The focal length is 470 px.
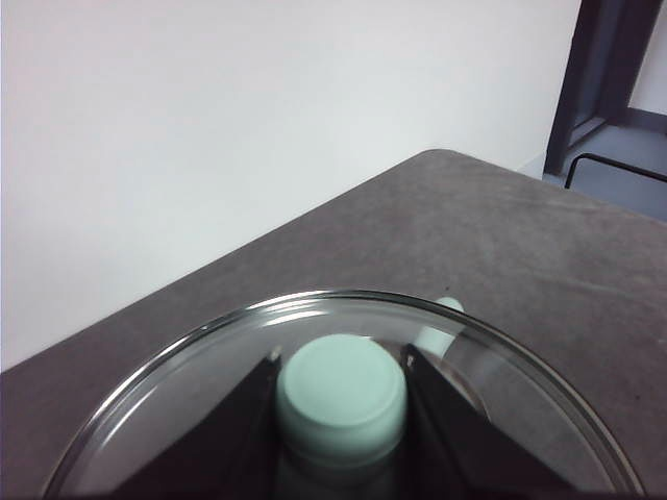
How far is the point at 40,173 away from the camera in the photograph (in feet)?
1.650

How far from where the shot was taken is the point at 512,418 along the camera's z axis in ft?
0.468

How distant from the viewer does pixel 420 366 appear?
0.107 m

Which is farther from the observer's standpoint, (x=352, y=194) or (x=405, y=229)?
(x=352, y=194)

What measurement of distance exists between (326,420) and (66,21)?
1.711ft

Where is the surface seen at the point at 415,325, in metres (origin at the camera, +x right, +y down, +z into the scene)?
(0.026, 0.026, 0.166)

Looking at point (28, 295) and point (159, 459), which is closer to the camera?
point (159, 459)

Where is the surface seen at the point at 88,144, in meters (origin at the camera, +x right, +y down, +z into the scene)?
(-0.280, -0.117, 0.525)

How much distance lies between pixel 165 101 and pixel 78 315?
0.290 metres

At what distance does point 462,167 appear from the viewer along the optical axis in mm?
945

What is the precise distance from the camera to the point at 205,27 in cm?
56.4

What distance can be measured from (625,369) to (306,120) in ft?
1.785

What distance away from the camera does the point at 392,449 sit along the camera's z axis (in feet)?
0.328

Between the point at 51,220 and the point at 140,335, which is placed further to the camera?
the point at 140,335

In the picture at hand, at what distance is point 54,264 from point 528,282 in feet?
1.986

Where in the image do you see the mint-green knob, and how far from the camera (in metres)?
(341, 396), 0.100 metres

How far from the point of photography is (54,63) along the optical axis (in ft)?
1.543

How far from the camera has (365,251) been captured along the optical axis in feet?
2.393
